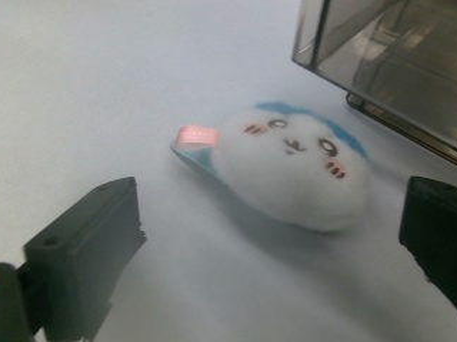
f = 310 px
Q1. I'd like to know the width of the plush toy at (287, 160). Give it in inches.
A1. 2.4 in

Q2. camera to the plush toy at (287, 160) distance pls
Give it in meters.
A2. 0.110 m

